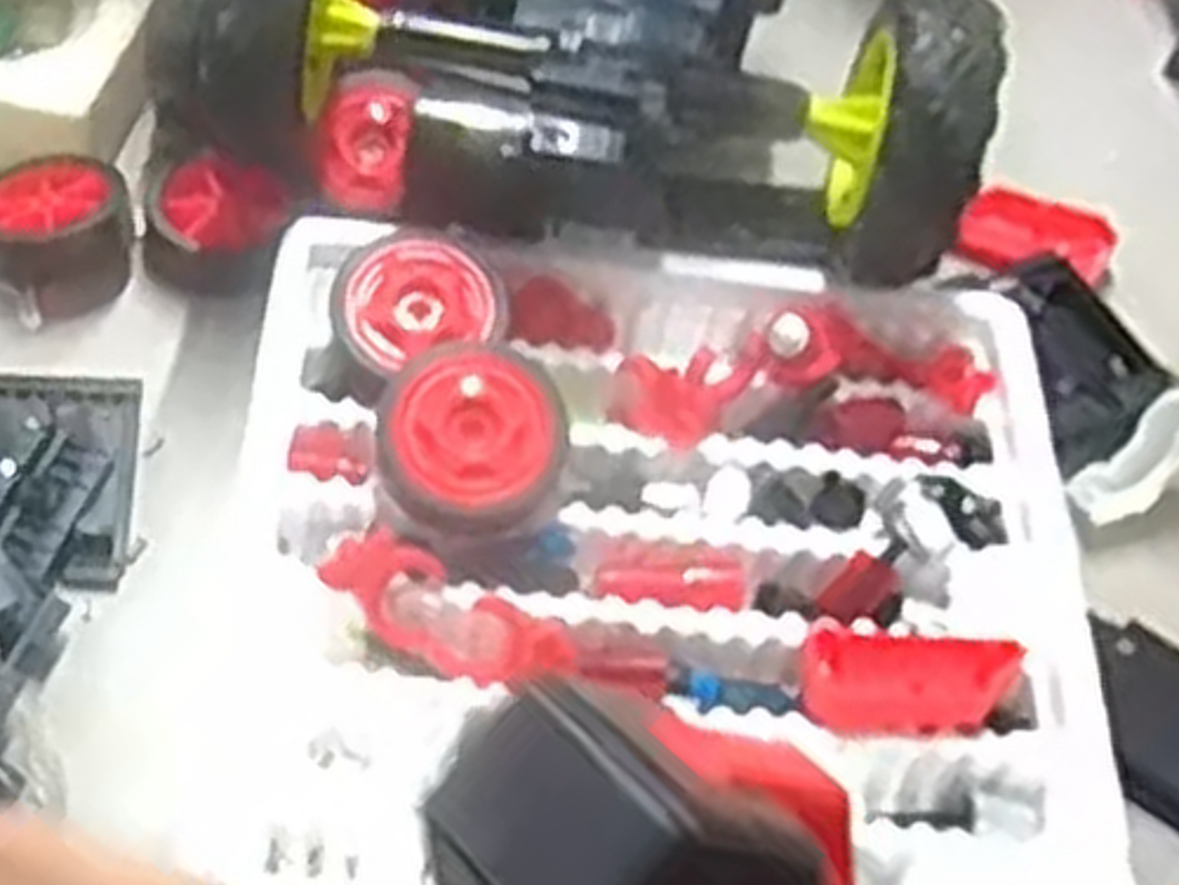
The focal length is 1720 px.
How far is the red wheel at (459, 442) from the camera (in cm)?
52.7
